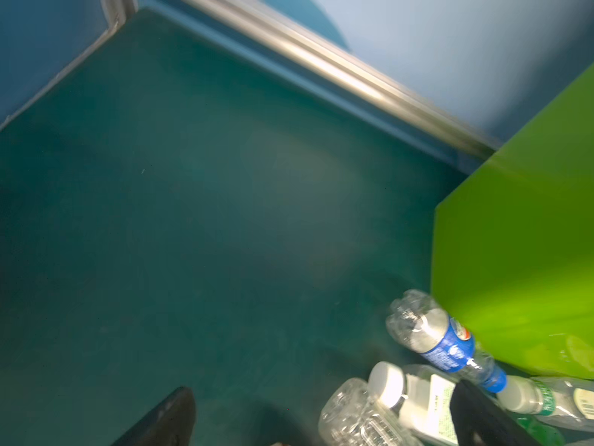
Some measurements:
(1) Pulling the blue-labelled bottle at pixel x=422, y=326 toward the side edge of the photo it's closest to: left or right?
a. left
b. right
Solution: b.
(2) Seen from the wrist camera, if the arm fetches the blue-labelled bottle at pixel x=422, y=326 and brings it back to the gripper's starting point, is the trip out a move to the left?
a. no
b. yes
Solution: a.
